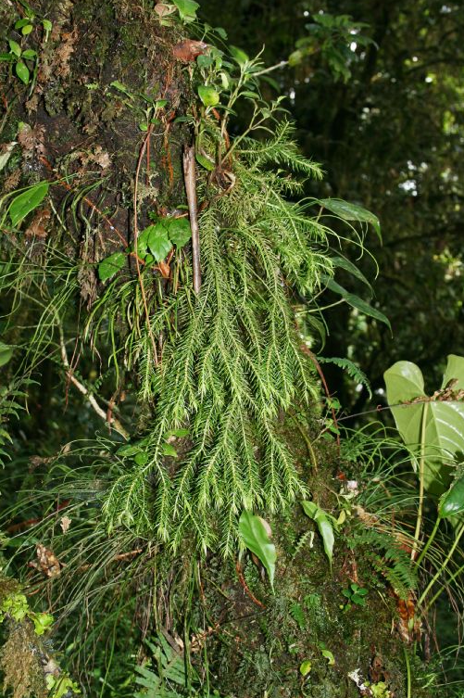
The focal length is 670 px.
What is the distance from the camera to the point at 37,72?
3.39ft

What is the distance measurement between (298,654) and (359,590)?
5.4 inches

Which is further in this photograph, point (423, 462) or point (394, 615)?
point (423, 462)

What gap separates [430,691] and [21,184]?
104 cm

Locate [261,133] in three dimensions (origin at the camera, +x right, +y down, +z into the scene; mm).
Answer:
(121, -879, 2763)

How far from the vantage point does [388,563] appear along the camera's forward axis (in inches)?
44.3

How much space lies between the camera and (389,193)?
3736 millimetres

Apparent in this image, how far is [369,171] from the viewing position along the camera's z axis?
3.77 metres

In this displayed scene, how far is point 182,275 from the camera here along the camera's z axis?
40.2 inches

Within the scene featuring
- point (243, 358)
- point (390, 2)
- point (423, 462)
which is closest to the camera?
point (243, 358)

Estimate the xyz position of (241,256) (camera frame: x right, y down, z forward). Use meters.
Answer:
(0.01, -0.14, 1.02)

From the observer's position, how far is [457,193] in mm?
3794

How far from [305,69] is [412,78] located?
0.61 metres

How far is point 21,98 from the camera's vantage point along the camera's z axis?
1.07 meters

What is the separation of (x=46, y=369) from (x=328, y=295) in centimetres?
157

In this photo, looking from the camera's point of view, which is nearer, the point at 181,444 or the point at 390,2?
the point at 181,444

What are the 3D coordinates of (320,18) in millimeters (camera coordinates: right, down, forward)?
(267, -993, 2035)

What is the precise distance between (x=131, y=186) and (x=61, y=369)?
0.62m

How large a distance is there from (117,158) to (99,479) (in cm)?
55

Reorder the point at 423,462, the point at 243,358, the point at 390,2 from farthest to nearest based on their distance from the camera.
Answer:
1. the point at 390,2
2. the point at 423,462
3. the point at 243,358

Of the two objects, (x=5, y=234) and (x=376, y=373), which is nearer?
(x=5, y=234)

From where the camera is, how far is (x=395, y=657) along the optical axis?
3.30ft

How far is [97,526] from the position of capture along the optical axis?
1.10 metres
